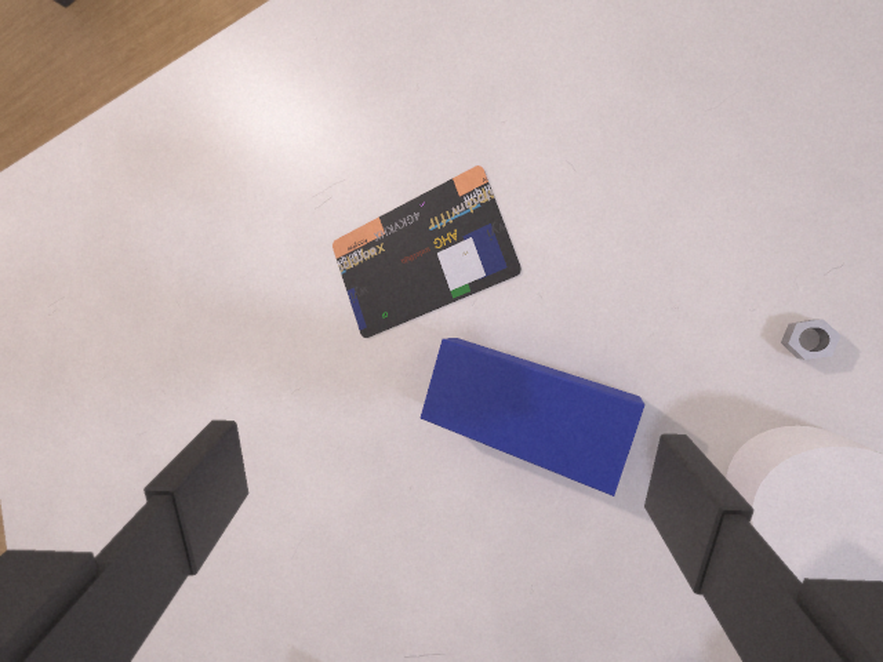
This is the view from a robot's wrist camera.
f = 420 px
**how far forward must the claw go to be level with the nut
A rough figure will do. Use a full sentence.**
Looking down the gripper's axis, the fingertips are behind the nut by 0.05 m.

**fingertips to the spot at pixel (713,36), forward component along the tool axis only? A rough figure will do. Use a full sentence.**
The forward distance from the fingertips along the gripper's axis to the spot at pixel (713,36) is 0.10 m.

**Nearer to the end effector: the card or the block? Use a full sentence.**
For the block versus the card, the item nearer the tool tip is the block.

